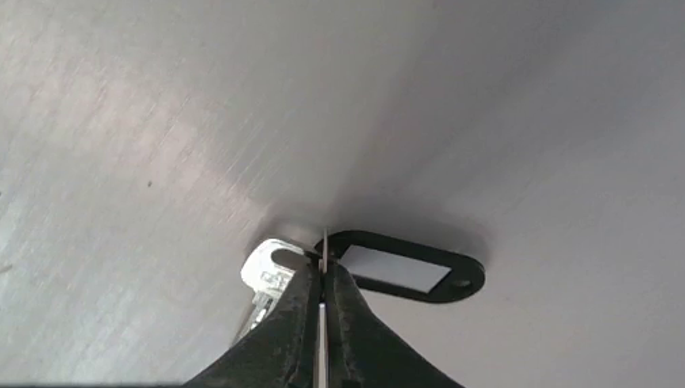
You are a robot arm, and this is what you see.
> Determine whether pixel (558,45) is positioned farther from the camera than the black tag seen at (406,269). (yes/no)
no
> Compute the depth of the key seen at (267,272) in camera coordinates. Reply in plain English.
The key seen at (267,272) is at a depth of 15.5cm.
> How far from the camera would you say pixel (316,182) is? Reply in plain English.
The distance between the lens and pixel (316,182) is 14.3cm.
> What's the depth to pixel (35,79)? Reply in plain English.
Seen from the camera, pixel (35,79) lies at a depth of 12.2cm.
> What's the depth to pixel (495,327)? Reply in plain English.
Seen from the camera, pixel (495,327) lies at a depth of 17.7cm.
